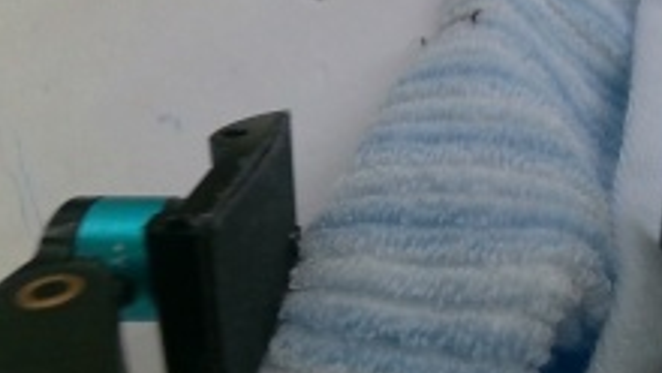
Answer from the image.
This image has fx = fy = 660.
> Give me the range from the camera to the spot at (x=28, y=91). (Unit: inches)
About 7 in.
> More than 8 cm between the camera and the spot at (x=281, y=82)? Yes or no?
Yes.
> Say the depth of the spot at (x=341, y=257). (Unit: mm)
About 104 mm.
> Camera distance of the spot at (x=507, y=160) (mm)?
About 116 mm.
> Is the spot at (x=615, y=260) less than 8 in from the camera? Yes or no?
Yes.
